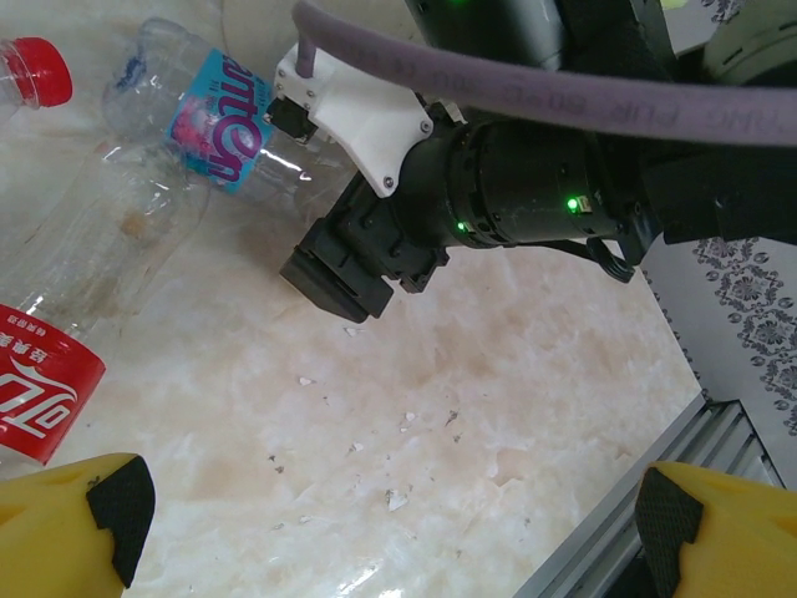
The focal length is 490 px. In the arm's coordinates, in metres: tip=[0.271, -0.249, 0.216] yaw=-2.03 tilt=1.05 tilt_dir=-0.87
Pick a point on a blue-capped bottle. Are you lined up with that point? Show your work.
Blue-capped bottle: at (178, 90)
Going straight down, the gripper lands at: (165, 520)
Error right in the picture ~ -0.049 m (measured parallel to the ground, though from here the point appears right of the landing spot)
Error up in the picture ~ 0.210 m
Picture right, in the arm's axes = (cos(yaw), sin(yaw)) = (cos(-2.03), sin(-2.03)) = (-0.443, -0.896)
Picture up, in the arm's axes = (-sin(yaw), cos(yaw)) = (0.896, -0.443)
Move = error right * picture right + error up * picture up = -0.049 * (-0.443, -0.896) + 0.210 * (0.896, -0.443) = (0.210, -0.049) m
New position = tip + move = (0.271, -0.249) + (0.210, -0.049) = (0.481, -0.298) m
Distance to move = sqrt(0.210**2 + (-0.049)**2) = 0.216 m
Lined up (within 0.02 m)? 0.216 >= 0.02, so no
